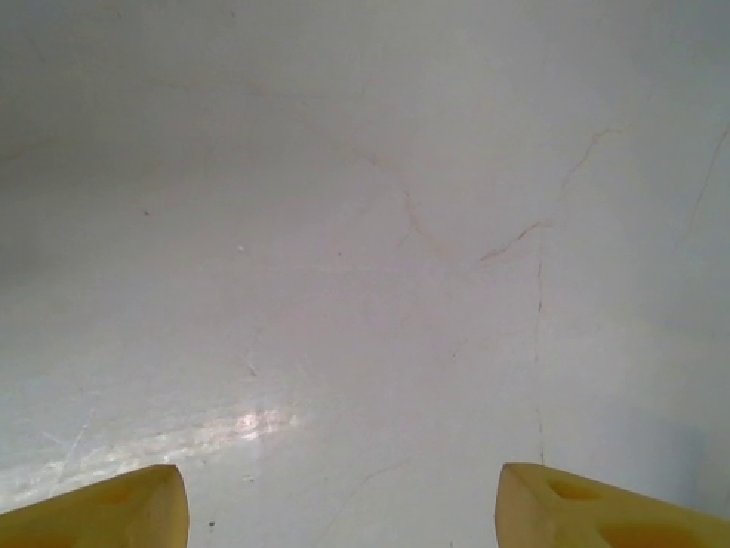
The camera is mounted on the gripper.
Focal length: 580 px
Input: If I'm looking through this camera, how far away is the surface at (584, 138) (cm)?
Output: 24.9
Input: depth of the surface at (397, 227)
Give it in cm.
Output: 19.3
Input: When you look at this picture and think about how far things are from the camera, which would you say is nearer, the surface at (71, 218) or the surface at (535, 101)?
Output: surface at (71, 218)
